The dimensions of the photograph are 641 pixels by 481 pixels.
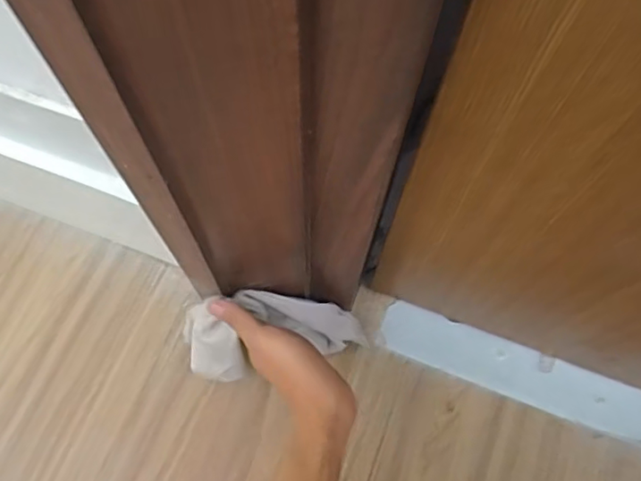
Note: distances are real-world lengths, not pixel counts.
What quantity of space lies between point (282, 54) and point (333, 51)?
0.074 feet

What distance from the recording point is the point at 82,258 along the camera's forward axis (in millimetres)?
654

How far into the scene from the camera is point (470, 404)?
592 mm

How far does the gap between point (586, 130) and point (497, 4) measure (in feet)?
0.285

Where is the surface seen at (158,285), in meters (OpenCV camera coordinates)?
(-0.179, 0.050, 0.639)

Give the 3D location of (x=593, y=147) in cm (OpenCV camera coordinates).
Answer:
(13.7, -4.7, 29.2)

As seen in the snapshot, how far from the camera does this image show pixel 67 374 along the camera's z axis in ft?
1.997

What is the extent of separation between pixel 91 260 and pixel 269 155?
409 mm

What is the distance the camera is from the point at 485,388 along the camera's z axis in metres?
0.600

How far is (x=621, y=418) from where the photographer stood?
23.34 inches

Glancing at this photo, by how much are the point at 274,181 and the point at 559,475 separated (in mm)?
436

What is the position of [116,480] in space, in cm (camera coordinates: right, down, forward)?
(-20.1, 23.6, 57.0)

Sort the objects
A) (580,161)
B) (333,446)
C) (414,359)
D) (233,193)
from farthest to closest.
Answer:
(414,359) > (333,446) > (233,193) > (580,161)

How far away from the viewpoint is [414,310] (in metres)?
0.619

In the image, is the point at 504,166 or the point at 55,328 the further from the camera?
the point at 55,328

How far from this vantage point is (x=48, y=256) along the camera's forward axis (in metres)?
0.653

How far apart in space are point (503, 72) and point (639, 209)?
123mm

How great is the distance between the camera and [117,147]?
30.9 cm

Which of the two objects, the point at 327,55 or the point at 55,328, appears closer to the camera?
the point at 327,55

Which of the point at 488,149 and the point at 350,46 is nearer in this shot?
the point at 350,46

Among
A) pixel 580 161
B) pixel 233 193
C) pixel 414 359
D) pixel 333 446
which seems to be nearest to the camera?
pixel 580 161

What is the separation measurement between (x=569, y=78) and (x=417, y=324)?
0.395 meters

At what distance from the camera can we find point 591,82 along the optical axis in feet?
0.826
